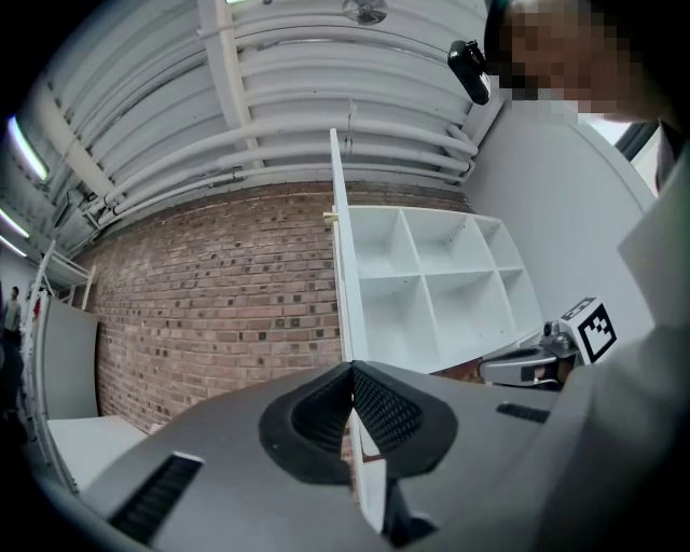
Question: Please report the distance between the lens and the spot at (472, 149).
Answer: ~83.6cm

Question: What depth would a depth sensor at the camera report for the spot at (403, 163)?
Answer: ~109.9cm

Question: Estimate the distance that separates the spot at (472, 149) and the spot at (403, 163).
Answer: ~55.1cm

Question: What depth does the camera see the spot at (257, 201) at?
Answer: ~101.5cm

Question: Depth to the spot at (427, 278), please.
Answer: ~56.9cm

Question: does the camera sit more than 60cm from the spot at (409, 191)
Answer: Yes

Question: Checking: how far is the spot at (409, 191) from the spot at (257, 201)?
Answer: ~116.6cm

